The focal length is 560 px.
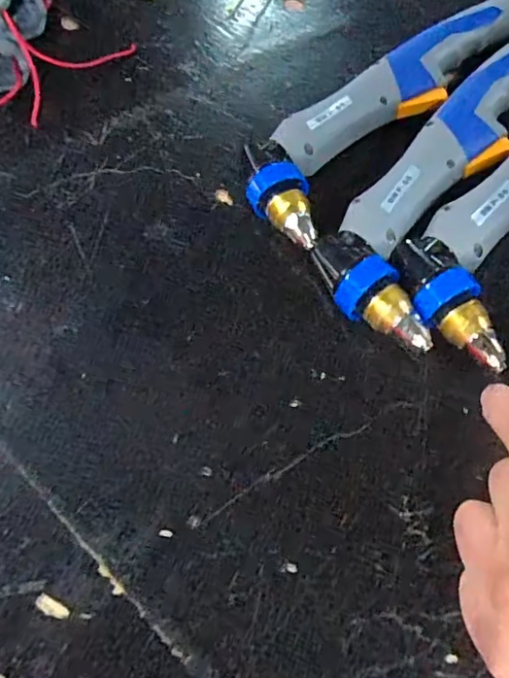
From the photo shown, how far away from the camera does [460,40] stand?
35.1 cm

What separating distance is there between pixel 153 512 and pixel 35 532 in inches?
2.20

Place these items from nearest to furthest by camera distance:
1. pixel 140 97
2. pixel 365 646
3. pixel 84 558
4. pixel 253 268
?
pixel 365 646 → pixel 84 558 → pixel 253 268 → pixel 140 97

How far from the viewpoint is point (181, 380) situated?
0.31m

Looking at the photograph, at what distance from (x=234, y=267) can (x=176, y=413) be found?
9.1 centimetres

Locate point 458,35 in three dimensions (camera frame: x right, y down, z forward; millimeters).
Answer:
(142, -211, 351)

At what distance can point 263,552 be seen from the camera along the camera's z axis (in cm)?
27.6

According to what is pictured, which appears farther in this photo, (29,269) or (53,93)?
(53,93)

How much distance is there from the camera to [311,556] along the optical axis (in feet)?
0.90

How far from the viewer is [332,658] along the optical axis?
0.26 metres

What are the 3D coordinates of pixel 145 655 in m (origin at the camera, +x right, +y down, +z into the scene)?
(-0.045, 0.131, 0.265)

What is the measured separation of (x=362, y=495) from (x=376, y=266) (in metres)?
0.11

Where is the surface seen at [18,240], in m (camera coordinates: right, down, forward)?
(-0.148, -0.064, 0.357)

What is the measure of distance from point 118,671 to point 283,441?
4.53 inches

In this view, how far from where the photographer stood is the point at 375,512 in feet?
0.90

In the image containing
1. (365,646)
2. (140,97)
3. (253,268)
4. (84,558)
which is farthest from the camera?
(140,97)

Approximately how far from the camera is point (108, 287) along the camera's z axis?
1.098 ft

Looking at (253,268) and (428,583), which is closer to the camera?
(428,583)

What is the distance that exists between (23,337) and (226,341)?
116 mm

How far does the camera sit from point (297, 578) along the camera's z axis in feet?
0.89

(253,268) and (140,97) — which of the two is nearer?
(253,268)

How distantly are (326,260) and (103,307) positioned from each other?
5.17 inches

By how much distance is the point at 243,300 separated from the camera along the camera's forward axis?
0.33 meters
